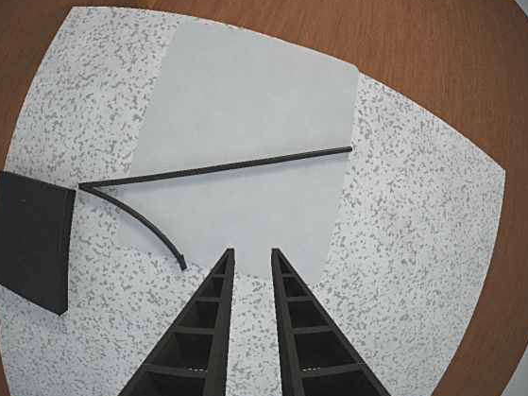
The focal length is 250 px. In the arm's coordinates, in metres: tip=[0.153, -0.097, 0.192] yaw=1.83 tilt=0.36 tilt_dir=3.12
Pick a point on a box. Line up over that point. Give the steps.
Box: at (32, 240)
Where the gripper would land: (237, 221)
Error right in the image ~ -0.262 m
Error up in the image ~ -0.024 m
Image right, in the arm's axes = (cos(yaw), sin(yaw)) = (cos(1.83), sin(1.83)) = (-0.256, 0.967)
Image up, in the arm's axes = (-sin(yaw), cos(yaw)) = (-0.967, -0.256)
Move = error right * image right + error up * image up = -0.262 * (-0.256, 0.967) + (-0.024) * (-0.967, -0.256) = (0.090, -0.247) m
Goal = tip + move = (0.153, -0.097) + (0.090, -0.247) = (0.243, -0.344) m
Distance to move = sqrt(0.090**2 + (-0.247)**2) = 0.263 m
Lined up before moving (within 0.02 m)? 0.263 >= 0.02, so no
